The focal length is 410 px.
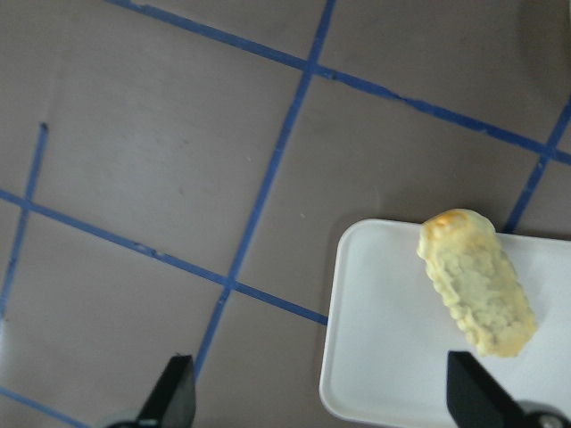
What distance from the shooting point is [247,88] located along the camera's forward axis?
407 mm

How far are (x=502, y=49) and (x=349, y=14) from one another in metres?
0.142

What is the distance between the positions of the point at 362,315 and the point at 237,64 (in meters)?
0.282

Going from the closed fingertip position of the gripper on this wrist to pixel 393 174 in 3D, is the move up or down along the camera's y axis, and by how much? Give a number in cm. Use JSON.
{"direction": "up", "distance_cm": 9.6}

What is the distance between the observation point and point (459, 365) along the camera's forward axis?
0.135m

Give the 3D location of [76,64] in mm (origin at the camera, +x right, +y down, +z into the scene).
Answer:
(-215, -153, 422)

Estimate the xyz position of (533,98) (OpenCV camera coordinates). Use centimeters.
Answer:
(22.4, -10.6, 37.8)

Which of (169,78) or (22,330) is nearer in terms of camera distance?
(169,78)

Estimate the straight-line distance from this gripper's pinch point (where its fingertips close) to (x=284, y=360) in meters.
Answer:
0.311

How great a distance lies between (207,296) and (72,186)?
0.615 ft

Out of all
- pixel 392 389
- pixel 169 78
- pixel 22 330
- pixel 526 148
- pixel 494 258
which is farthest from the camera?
pixel 22 330

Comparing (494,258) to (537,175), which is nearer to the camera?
(494,258)

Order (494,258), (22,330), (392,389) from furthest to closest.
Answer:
(22,330) → (392,389) → (494,258)

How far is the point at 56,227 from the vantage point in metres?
0.459

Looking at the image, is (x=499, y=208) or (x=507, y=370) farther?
(x=507, y=370)

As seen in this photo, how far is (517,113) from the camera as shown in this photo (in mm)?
381

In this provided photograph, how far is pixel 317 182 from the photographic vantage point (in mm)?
415

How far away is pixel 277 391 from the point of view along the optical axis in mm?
461

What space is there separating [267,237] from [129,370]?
0.754 ft

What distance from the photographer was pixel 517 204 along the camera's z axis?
39.6cm

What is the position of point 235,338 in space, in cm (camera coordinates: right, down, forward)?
(-5.7, 13.7, 45.6)

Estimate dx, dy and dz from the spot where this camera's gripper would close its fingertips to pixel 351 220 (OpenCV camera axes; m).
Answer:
(0.053, -0.051, 0.258)

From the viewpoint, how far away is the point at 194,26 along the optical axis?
402mm

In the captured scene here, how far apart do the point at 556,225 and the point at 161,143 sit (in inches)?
15.63

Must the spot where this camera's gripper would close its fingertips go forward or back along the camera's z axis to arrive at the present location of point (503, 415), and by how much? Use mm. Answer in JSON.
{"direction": "back", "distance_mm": 51}

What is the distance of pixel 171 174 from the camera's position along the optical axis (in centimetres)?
43.1
